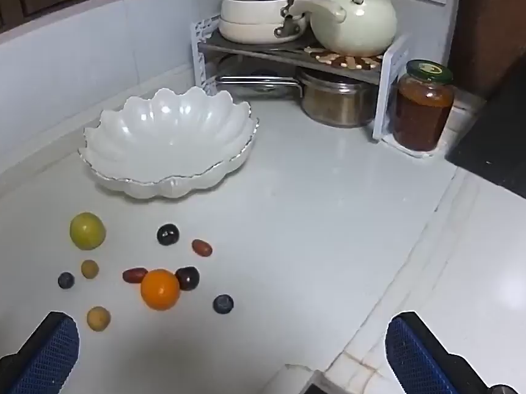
Prompt: For the orange fruit at (160, 288) and the green fruit at (85, 227), which is farther from the camera?
Response: green fruit

Prompt: need width of the orange fruit at (160, 288)
Measure in mm. Just the number.
Response: 43

